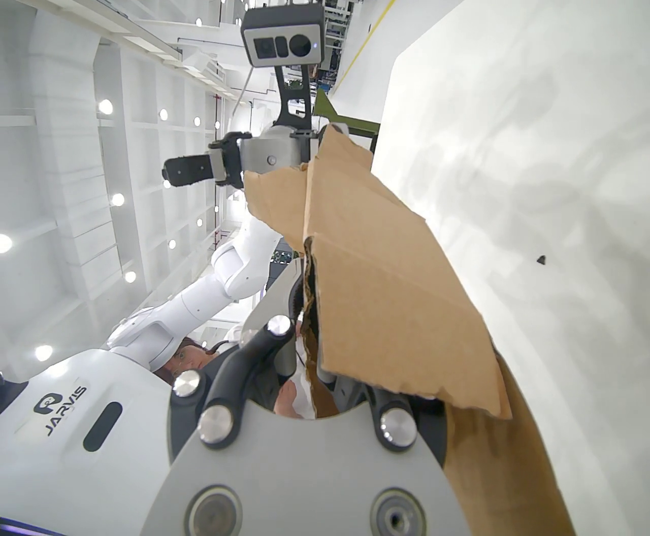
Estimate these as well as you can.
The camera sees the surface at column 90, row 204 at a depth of 362 cm.
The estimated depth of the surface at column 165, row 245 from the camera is 524 cm.
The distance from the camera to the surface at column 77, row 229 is 346 cm.
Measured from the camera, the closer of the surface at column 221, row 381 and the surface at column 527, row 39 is the surface at column 221, row 381.
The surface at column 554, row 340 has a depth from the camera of 17 cm.
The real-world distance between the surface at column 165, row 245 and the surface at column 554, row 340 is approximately 625 cm.
